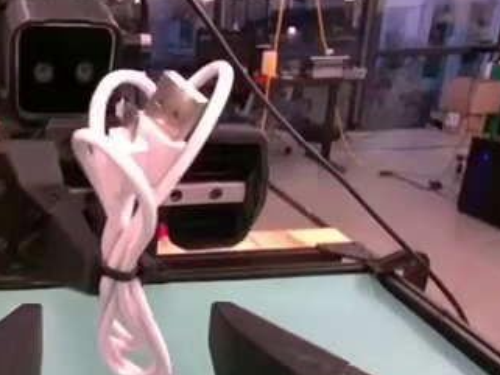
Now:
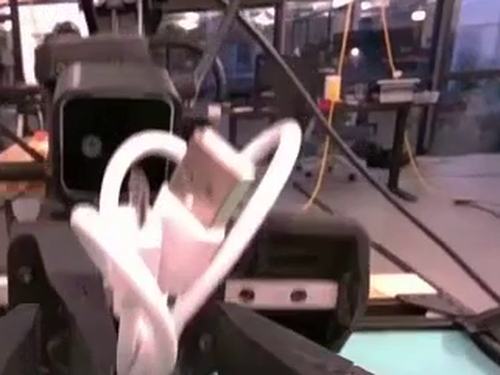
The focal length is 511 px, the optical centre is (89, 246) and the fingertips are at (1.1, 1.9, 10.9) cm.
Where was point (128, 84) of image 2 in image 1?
[74, 15]
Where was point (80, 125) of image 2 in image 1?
[33, 53]
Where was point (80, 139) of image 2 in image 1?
[33, 66]
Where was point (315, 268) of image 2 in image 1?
[228, 172]
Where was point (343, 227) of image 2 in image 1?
[252, 137]
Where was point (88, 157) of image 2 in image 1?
[40, 83]
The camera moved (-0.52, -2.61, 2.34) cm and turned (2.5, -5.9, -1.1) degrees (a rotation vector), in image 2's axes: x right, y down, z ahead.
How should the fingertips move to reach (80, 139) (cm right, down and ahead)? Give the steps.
Match in image 1: (33, 66)
Lens distortion: small
Without the rotation = (33, 66) rotated by (-2.5, 5.9, 1.1) degrees = (89, 91)
Shift in y = 91 - 139 = -48 px
Pixels from centre = 91 - 246 = -155 px
Depth = (focal length * move down - pixels from centre * move ahead) / shift = (511 * (-2.61) - (-155) * 2.34) / (-48) = (-1333.71 - (-362.7)) / (-48) = -971.01 / (-48) = 20.2 cm
Right of the camera = (x - centre x) * depth / focal length = (80 - 89) * 20.2 / 511 = -0.4 cm
Down from the camera = (y - centre y) * depth / focal length = (139 - 246) * 20.2 / 511 = -4.2 cm
Offset = (right, down, depth) - fingertips = (-0.4, -4.2, 20.2) - (1.1, 1.9, 10.9) = (-1.5, -6.1, 9.3) cm
Between the fingers? no
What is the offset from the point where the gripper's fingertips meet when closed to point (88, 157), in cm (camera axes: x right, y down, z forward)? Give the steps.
Match in image 1: (40, 83)
Lens distortion: small
Without the rotation = (40, 83) rotated by (-2.5, 5.9, 1.1) degrees = (96, 107)
Shift in y = 107 - 157 = -50 px
Pixels from centre = 107 - 246 = -139 px
Depth = (focal length * move down - pixels from centre * move ahead) / shift = (511 * (-2.61) - (-139) * 2.34) / (-50) = (-1333.71 - (-325.26)) / (-50) = -1008.45 / (-50) = 20.2 cm
Right of the camera = (x - centre x) * depth / focal length = (88 - 89) * 20.2 / 511 = 0.0 cm
Down from the camera = (y - centre y) * depth / focal length = (157 - 246) * 20.2 / 511 = -3.5 cm
Offset = (right, down, depth) - fingertips = (0.0, -3.5, 20.2) - (1.1, 1.9, 10.9) = (-1.1, -5.4, 9.3) cm
Between the fingers? no
